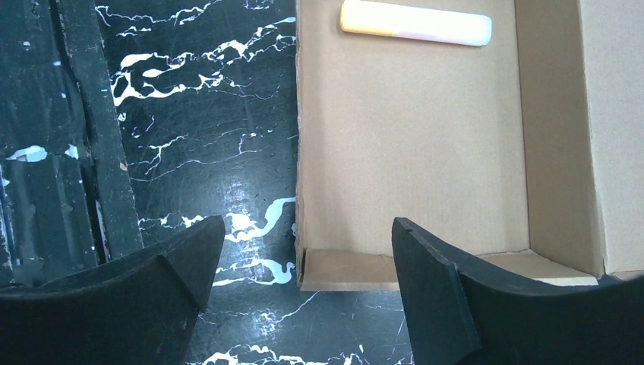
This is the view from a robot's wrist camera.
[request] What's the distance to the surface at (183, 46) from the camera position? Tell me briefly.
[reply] Close to 26.6 cm.
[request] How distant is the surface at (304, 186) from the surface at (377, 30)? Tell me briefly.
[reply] That's roughly 13.3 cm.
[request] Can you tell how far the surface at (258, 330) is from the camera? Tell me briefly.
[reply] Close to 25.3 cm.
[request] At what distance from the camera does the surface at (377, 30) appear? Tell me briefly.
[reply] The surface at (377, 30) sits about 25.2 cm away.
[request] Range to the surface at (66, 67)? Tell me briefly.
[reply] 26.7 cm from the camera.
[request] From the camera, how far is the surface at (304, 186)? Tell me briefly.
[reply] Its depth is about 25.8 cm.
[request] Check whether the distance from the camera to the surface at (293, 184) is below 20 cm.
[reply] No.
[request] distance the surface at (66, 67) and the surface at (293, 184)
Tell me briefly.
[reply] I'd say 21.1 cm.
